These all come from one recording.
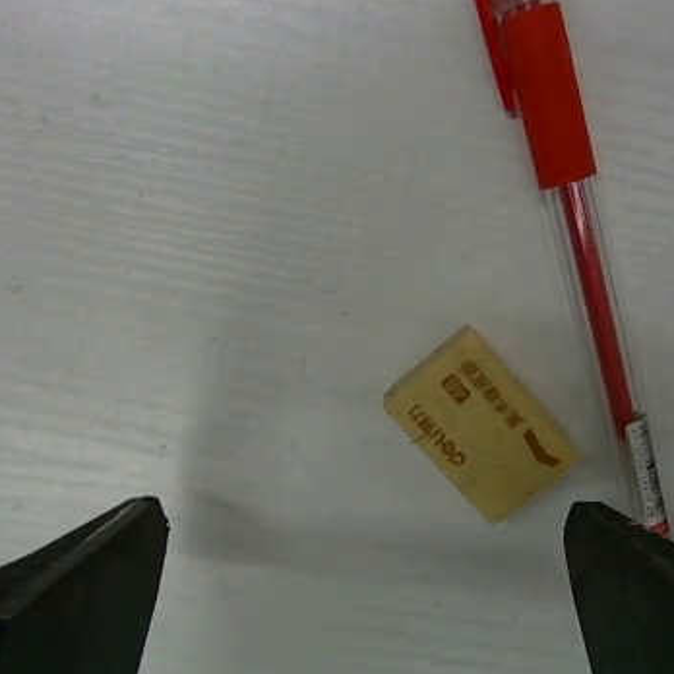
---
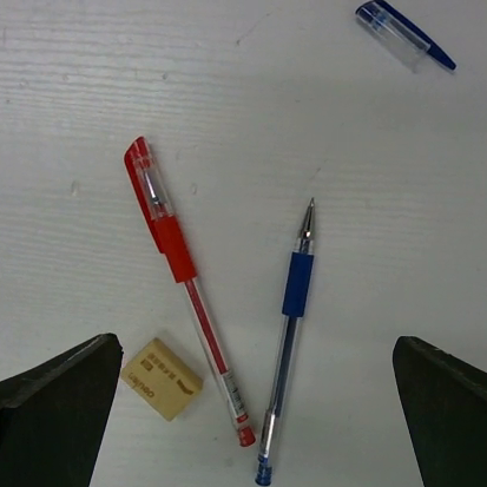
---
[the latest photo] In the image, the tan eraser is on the left.
